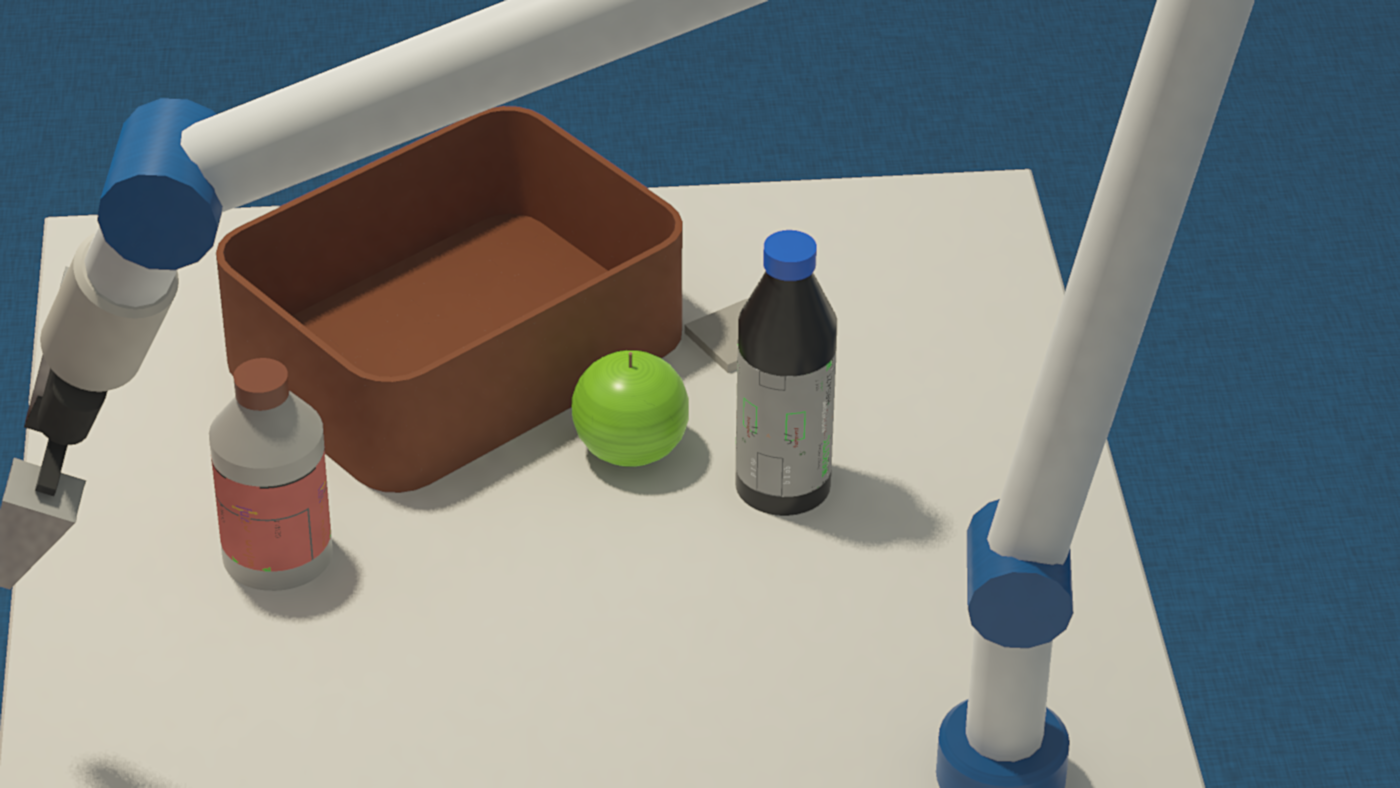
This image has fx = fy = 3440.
Query: i need the depth for the bin at (447,284)
Answer in metres. Tell me briefly.
Result: Close to 2.17m.
Query: For this image, determine the depth of the bottle at (270,482). Answer in metres. Tell me briefly.
Result: About 1.91m from the camera.
Query: What is the depth value of point (1209,58) (metres)? Tell me briefly.
Result: 1.53m.
